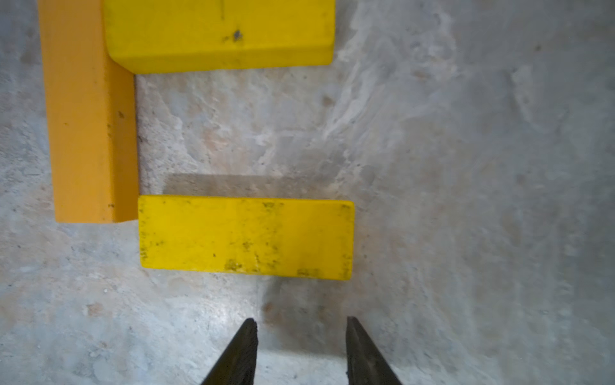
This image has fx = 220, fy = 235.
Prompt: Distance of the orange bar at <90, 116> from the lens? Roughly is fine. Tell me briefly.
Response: The depth of the orange bar at <90, 116> is 9 cm.

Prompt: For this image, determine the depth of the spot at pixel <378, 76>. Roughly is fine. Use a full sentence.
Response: Along the camera's viewing axis, the spot at pixel <378, 76> is 9 cm out.

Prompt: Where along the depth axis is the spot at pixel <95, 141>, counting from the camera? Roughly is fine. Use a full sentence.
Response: Measured from the camera, the spot at pixel <95, 141> is 9 cm away.

